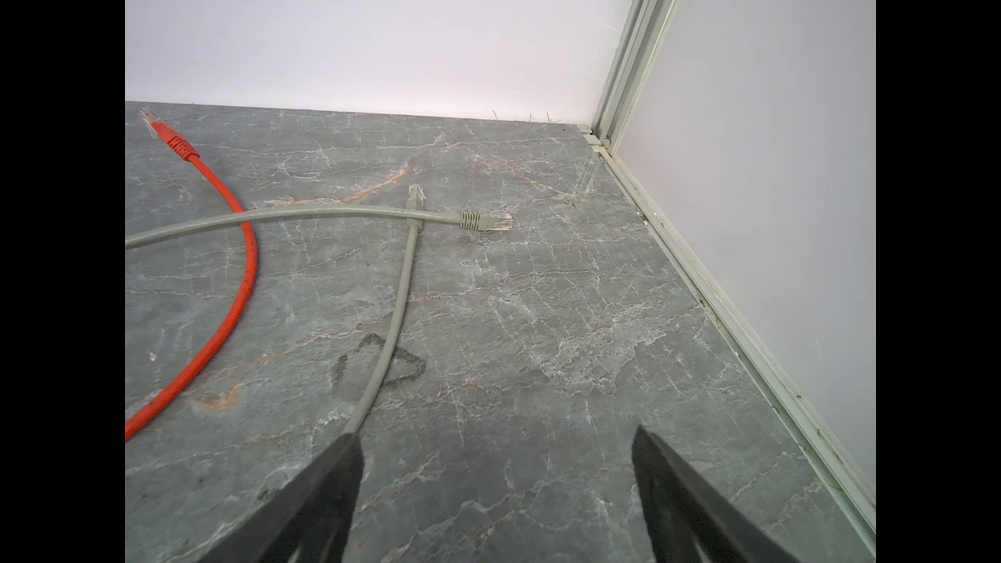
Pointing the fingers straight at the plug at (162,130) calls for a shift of 0.247 metres to the left and 0.068 metres up.
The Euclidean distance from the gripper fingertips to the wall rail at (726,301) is 0.246 metres.
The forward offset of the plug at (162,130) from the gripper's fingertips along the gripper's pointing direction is 0.196 metres.
